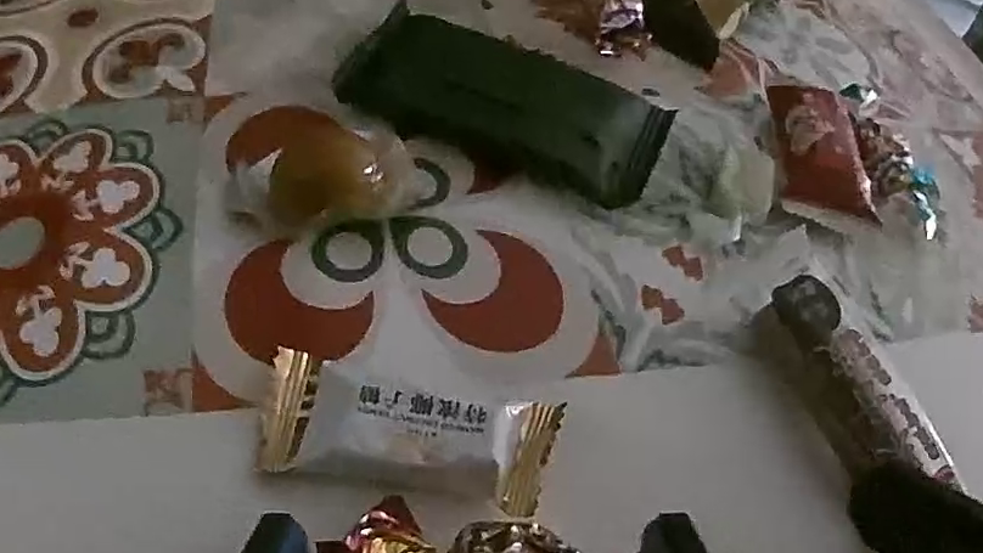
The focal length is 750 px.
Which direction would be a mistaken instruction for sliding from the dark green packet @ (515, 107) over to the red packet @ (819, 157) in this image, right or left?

left

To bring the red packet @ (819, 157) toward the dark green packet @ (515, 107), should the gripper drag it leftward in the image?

yes

